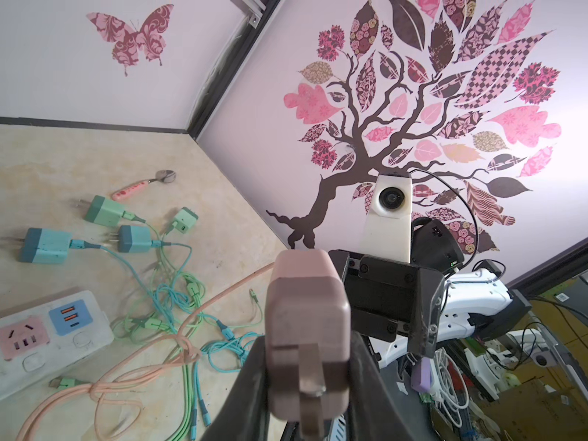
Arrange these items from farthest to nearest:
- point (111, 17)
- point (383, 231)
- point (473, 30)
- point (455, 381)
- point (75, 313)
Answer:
point (455, 381) > point (473, 30) > point (111, 17) > point (75, 313) > point (383, 231)

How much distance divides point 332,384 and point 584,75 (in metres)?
0.884

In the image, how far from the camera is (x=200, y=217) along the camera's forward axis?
0.638 m

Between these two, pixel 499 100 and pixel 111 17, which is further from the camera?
pixel 499 100

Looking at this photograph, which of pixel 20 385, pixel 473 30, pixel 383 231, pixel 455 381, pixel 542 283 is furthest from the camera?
pixel 455 381

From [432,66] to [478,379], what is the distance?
1.371m

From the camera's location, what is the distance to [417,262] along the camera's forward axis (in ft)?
0.952

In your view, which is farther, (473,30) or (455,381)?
(455,381)

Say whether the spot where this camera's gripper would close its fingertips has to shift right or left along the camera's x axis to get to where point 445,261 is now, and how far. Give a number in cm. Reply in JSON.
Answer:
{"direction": "right", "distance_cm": 17.4}

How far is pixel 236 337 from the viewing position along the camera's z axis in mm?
499

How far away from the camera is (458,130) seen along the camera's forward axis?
652 millimetres

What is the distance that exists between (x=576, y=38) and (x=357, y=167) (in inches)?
22.16

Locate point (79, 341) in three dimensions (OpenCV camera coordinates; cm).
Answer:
(-26.1, 13.8, 31.6)

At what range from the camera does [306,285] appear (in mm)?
89

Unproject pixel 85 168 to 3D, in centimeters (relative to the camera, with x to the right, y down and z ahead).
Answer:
(-41.4, -9.8, 50.4)

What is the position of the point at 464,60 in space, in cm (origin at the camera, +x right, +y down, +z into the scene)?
(44.5, -38.9, 61.0)

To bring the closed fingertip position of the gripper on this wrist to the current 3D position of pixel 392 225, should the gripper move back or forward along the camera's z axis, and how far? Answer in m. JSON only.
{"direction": "forward", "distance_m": 0.132}

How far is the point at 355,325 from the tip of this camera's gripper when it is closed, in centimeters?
15.5

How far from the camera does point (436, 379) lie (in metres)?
0.827

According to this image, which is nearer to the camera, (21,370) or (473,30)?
(21,370)

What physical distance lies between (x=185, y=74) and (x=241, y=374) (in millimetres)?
861

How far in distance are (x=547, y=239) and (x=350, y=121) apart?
2.040 feet

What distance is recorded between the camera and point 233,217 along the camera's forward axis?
0.730m

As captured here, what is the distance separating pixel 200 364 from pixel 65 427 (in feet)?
0.542

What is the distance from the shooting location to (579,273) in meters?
0.614

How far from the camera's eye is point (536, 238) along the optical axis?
0.651 meters

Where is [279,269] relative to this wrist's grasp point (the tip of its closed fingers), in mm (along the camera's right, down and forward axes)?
(-9, -28, 5)
